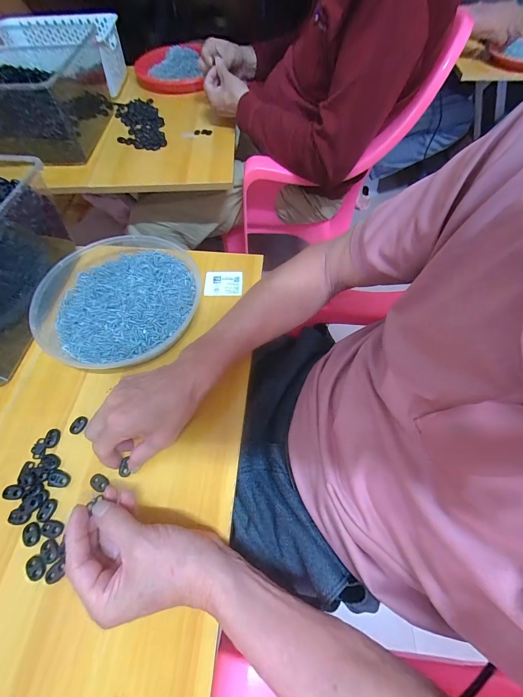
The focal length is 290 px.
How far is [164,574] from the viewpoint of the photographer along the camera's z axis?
226mm

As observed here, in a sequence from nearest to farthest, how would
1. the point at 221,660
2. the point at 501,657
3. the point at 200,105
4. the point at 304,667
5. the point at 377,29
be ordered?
the point at 501,657 < the point at 304,667 < the point at 221,660 < the point at 377,29 < the point at 200,105

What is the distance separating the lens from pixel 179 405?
29.8cm

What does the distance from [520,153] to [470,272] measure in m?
0.08

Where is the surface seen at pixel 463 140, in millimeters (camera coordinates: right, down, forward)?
(781, -806, 1123)

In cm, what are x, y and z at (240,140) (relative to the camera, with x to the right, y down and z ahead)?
(-4.9, -49.0, 68.1)

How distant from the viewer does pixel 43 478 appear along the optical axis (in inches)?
12.76

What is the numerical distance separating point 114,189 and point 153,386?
513 mm

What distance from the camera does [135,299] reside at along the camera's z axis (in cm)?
41.3

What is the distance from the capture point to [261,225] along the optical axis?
802mm

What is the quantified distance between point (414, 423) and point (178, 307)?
12.77 inches

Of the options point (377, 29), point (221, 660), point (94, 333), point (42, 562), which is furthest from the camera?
point (377, 29)

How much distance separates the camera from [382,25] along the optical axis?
1.514 ft

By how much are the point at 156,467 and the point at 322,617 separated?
0.723 feet

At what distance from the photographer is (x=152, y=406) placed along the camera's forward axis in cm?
28.8

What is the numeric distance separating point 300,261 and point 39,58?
871 mm

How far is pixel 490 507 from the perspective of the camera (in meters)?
0.17

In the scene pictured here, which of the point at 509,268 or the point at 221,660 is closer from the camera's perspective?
the point at 509,268

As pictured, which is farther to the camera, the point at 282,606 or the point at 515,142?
the point at 282,606

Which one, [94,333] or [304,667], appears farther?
[94,333]

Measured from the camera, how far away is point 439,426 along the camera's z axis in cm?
21.0

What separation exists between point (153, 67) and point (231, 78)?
41.9cm

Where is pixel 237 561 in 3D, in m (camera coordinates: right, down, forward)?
(-0.021, 0.191, 0.260)
